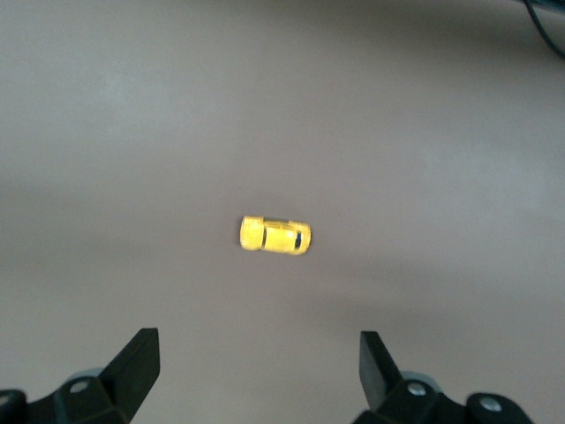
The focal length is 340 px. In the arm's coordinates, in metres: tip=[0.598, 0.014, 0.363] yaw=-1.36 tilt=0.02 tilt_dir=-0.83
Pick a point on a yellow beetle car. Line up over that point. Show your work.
Yellow beetle car: pixel (269, 234)
Going straight down, the gripper lands at: (270, 230)
Error right in the image: about -0.001 m
Error up in the image: about -0.005 m
Image right, in the arm's axes = (cos(yaw), sin(yaw)) = (cos(-1.36), sin(-1.36)) = (0.209, -0.978)
Image up, in the arm's axes = (-sin(yaw), cos(yaw)) = (0.978, 0.209)
Move = error right * image right + error up * image up = -0.001 * (0.209, -0.978) + (-0.005) * (0.978, 0.209) = (-0.005, 0.000) m
Goal = tip + move = (0.598, 0.014) + (-0.005, 0.000) = (0.593, 0.014) m
Length of the move = sqrt((-0.005)^2 + 0.000^2) = 0.005 m
Already lined up (within 0.02 m)? 0.005 < 0.02, so yes
